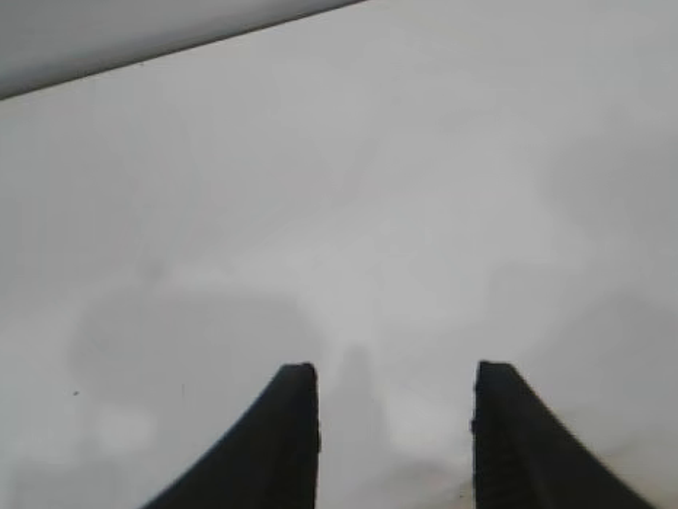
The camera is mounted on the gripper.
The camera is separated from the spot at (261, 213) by 320 mm.
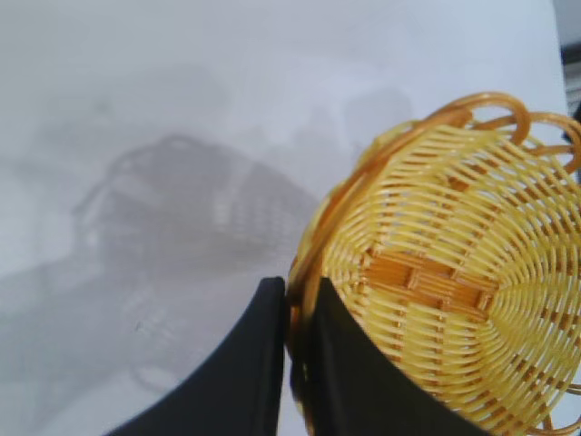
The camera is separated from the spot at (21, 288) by 186 mm.
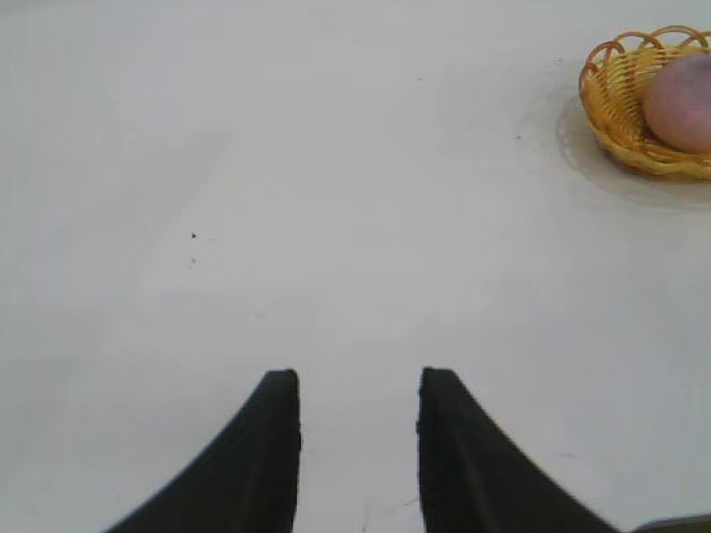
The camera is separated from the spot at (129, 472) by 355 mm.
